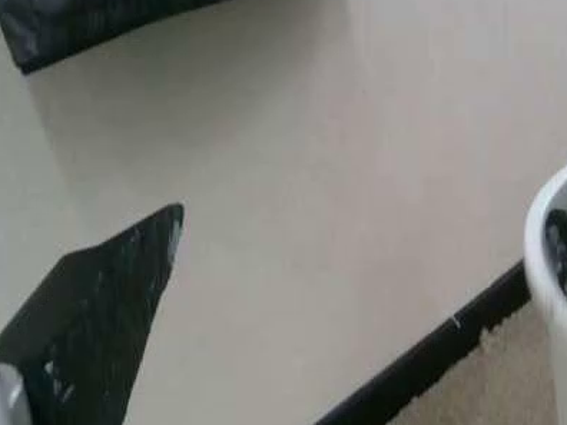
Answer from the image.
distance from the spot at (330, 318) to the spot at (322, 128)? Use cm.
Around 16.2 cm.
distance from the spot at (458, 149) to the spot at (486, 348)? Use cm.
Around 21.5 cm.
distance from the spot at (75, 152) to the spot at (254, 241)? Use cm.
Around 17.0 cm.
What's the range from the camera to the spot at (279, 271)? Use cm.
The camera is 48.5 cm from the spot at (279, 271).
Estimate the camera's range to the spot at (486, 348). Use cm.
About 61.6 cm.
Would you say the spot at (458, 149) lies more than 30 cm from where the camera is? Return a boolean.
True
